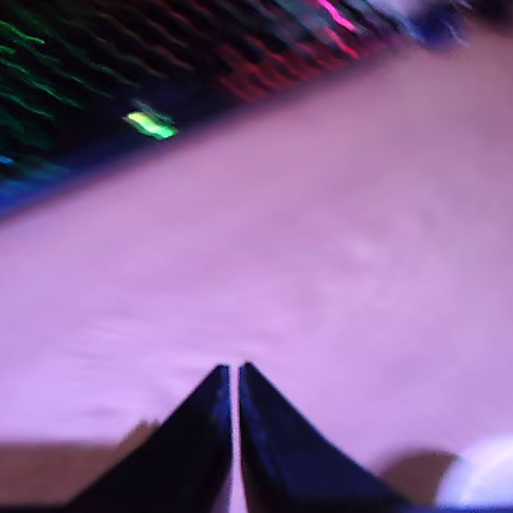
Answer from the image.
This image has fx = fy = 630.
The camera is 11 in above the tabletop.
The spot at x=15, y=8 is 2 in above the tabletop.
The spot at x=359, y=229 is 0 in above the tabletop.
